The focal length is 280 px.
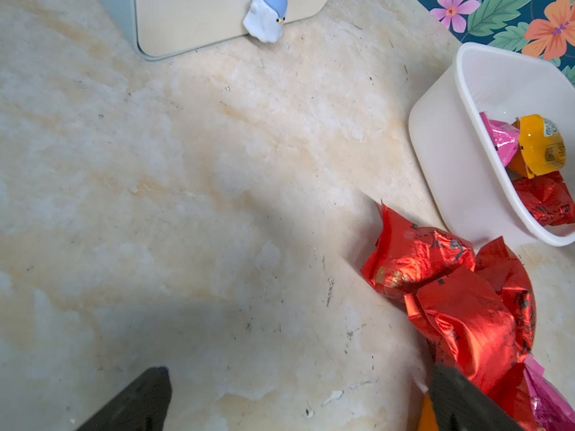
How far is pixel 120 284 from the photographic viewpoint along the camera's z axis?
0.450ft

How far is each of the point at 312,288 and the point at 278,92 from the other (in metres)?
0.137

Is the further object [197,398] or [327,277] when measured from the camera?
[327,277]

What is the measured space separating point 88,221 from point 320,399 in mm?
146

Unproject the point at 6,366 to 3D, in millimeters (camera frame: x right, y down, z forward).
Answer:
(-107, 55, 115)

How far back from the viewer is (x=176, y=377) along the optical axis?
0.435ft

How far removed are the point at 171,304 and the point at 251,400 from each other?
6.0 centimetres

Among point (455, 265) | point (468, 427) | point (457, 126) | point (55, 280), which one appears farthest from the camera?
point (457, 126)

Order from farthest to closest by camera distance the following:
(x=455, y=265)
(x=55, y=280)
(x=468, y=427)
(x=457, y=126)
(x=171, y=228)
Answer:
(x=457, y=126) > (x=455, y=265) > (x=171, y=228) > (x=55, y=280) > (x=468, y=427)

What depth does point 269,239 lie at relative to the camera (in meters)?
0.172

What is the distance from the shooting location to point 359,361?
168 millimetres

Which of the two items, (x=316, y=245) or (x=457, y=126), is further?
(x=457, y=126)

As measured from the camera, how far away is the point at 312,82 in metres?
0.232

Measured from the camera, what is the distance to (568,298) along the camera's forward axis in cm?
28.4

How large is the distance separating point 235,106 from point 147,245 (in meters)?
0.102

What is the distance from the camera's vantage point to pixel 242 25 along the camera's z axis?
205 mm

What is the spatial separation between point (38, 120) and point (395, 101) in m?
0.266

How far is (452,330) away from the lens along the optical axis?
6.04 inches

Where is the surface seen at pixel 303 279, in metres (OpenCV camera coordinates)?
(0.010, 0.037, 0.172)

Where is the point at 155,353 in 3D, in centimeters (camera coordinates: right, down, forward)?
(-6.0, 6.0, 13.3)

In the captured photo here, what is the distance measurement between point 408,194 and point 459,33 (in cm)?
31.6

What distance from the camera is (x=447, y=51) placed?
1.152 feet

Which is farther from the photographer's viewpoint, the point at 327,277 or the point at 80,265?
the point at 327,277
